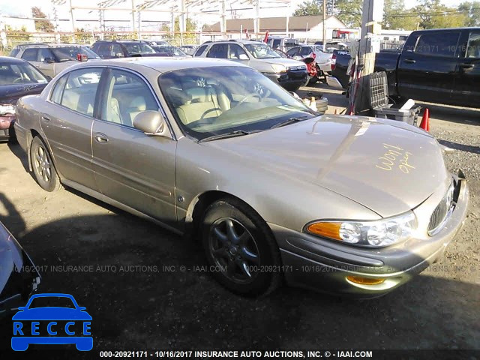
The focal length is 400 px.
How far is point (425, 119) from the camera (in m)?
6.061
